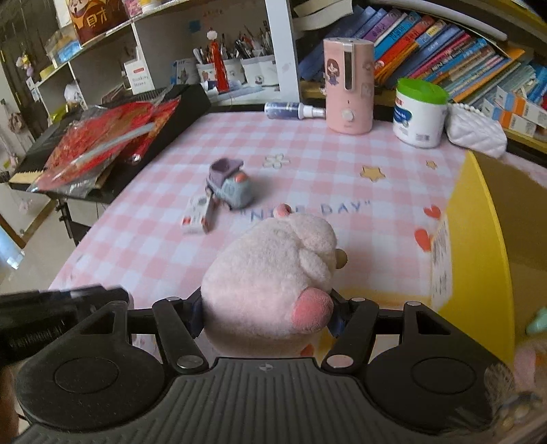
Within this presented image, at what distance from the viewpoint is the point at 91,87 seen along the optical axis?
29.04 inches

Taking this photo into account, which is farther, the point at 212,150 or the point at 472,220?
the point at 212,150

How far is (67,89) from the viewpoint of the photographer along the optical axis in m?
0.810

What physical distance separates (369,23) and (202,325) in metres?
0.591

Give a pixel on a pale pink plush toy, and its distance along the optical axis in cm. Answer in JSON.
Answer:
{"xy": [274, 270], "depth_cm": 10.9}

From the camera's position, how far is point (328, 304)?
0.315ft

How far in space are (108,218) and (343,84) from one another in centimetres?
43.5

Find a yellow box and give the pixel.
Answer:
[485,239]

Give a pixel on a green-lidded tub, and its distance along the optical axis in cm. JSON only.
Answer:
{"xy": [421, 113], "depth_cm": 32.1}

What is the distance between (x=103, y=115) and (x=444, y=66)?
85.2cm

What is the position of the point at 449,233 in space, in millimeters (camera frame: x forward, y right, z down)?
(186, 166, 6)

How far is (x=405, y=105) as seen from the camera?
0.335 metres

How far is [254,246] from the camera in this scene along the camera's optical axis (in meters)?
0.122

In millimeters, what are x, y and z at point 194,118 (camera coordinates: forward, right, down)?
(550, -165, -256)

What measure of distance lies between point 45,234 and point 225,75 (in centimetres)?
220.5

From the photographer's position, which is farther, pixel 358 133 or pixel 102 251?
pixel 358 133

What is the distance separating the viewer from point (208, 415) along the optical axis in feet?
0.131

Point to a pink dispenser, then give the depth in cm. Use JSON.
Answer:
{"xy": [349, 85], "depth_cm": 34.4}

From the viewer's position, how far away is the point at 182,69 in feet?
2.138

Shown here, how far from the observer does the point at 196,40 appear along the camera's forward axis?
0.689 metres

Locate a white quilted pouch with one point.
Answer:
[475, 132]

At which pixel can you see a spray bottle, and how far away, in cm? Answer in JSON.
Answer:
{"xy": [294, 110], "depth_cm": 46.1}

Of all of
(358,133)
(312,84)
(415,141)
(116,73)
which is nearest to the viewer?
(415,141)
